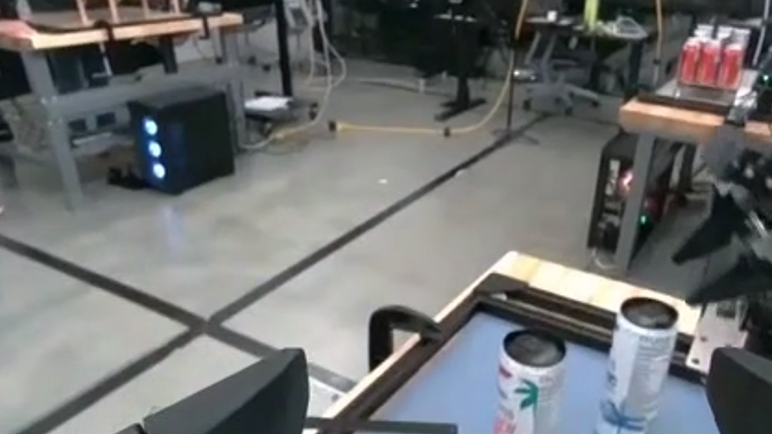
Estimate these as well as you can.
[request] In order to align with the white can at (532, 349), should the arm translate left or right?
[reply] right
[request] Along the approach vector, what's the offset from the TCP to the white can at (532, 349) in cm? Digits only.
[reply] 35
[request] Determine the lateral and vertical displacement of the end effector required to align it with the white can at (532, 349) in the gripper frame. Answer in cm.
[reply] right 5, then down 18
